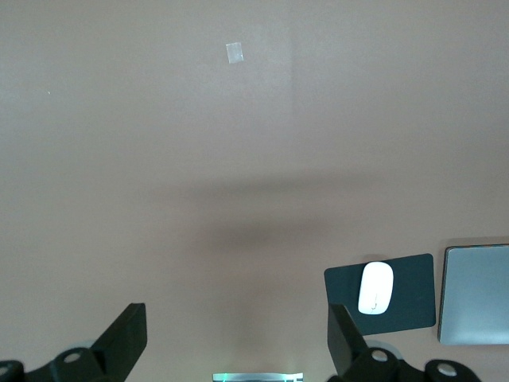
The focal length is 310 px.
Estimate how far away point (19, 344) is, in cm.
67.0
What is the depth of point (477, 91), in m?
0.50
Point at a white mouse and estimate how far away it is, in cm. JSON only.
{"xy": [375, 294], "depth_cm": 58.1}
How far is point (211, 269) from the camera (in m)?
0.60
